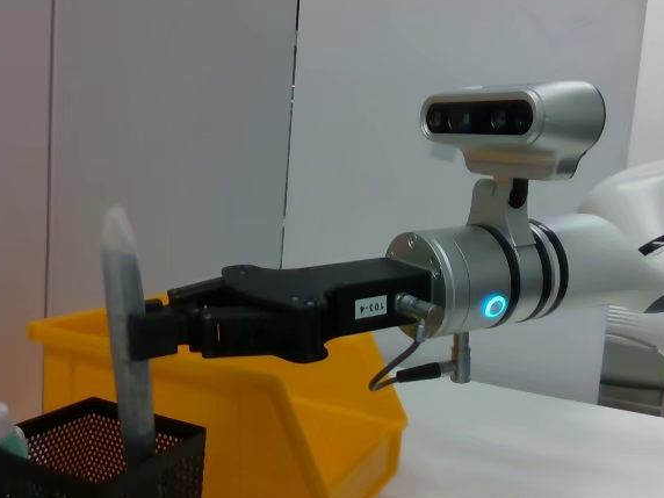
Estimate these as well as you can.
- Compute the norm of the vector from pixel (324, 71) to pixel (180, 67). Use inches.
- 9.9 inches
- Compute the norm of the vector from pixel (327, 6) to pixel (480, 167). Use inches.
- 22.7 inches
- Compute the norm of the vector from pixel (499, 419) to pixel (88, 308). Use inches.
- 15.7 inches
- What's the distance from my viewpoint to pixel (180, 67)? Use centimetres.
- 67.3 centimetres
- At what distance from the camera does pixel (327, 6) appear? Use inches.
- 34.4 inches
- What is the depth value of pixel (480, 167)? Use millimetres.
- 363 millimetres
